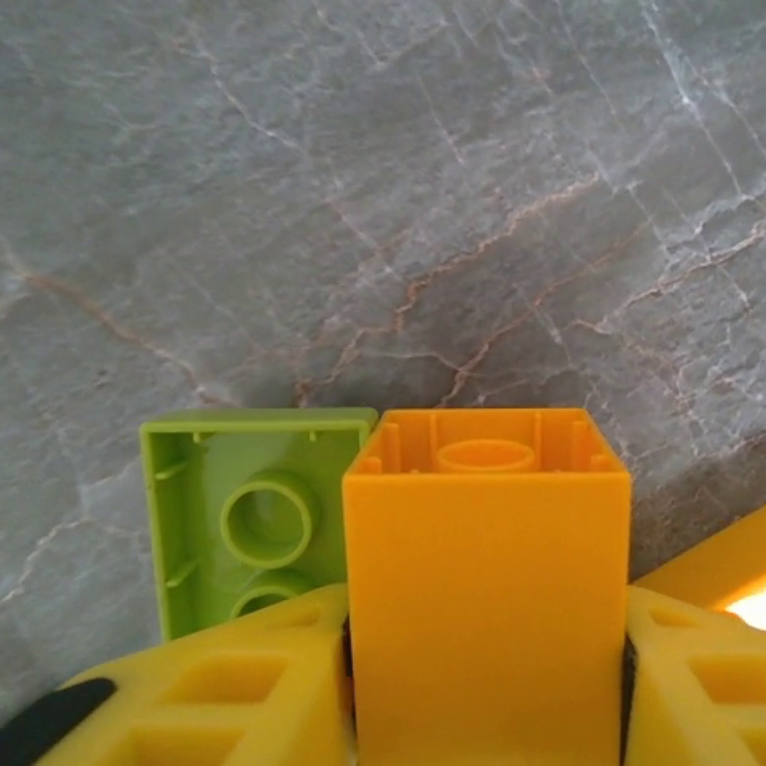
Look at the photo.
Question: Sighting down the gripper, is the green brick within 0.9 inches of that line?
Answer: no

